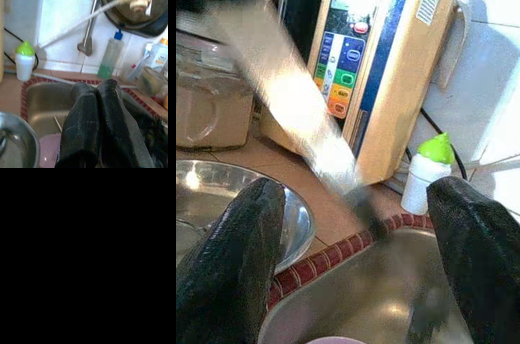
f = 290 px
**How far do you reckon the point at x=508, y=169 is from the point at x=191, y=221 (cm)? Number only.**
41.1

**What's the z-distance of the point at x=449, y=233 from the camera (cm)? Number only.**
8.8

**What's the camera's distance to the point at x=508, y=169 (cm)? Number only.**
42.2

